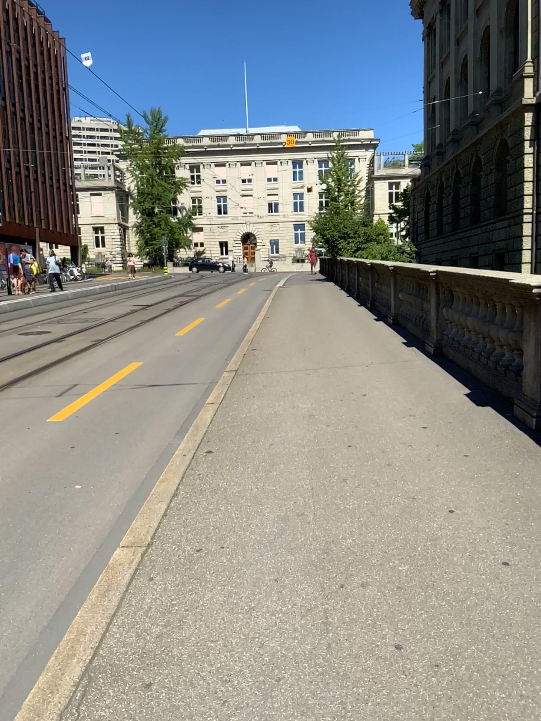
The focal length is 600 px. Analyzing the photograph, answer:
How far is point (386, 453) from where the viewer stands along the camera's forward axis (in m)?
3.94

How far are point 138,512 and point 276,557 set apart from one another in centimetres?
97

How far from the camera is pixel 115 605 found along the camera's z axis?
2469 millimetres

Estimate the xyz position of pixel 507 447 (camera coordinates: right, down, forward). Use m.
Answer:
(1.55, 0.59, 3.95)

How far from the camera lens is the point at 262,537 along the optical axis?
2.95 meters

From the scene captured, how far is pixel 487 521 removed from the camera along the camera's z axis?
2967mm

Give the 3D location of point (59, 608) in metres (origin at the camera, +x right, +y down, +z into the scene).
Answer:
(-0.90, 1.06, 2.55)

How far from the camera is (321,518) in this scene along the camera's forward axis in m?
3.13

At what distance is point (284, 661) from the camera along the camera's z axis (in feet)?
6.77

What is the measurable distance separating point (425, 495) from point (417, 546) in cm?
57

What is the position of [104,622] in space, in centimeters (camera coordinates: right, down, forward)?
(-66, 104, 236)

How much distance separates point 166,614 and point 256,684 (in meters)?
0.55

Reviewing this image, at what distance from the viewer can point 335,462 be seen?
387cm

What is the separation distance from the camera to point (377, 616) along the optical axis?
7.46ft

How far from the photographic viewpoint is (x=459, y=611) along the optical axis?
2271 millimetres

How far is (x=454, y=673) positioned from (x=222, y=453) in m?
2.45

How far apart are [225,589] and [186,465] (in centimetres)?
161
